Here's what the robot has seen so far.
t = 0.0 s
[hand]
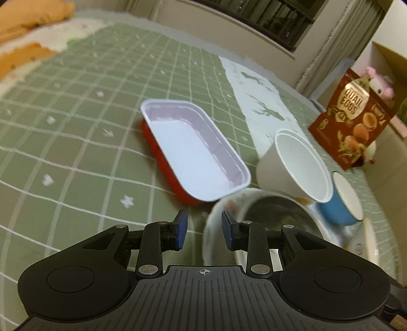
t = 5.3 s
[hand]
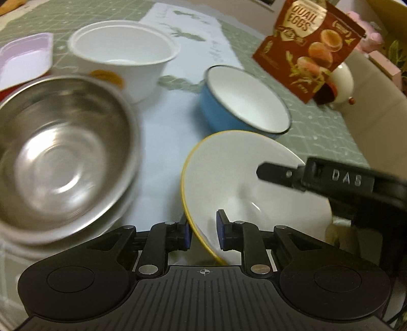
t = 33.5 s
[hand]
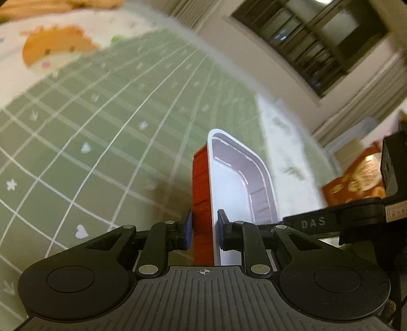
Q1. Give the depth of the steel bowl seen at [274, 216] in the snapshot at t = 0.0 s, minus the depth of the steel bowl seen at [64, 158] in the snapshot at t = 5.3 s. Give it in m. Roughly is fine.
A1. 0.05 metres

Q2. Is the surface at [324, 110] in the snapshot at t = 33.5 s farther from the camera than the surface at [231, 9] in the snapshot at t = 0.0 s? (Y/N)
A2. Y

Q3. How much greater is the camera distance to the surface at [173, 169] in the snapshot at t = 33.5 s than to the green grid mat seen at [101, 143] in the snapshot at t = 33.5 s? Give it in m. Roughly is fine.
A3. roughly 0.05 metres

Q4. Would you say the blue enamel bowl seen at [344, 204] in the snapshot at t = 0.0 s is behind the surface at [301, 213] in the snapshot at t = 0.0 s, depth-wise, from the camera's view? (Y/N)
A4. Y

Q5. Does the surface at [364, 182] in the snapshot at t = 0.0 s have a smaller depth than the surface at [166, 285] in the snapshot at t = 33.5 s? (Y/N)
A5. N

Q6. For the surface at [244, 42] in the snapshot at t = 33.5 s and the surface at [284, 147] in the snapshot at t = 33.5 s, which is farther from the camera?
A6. the surface at [244, 42] in the snapshot at t = 33.5 s

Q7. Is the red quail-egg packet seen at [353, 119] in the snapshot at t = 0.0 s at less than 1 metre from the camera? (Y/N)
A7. Y

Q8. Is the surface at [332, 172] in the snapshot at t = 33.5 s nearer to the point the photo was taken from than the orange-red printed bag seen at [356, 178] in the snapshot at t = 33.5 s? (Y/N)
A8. N

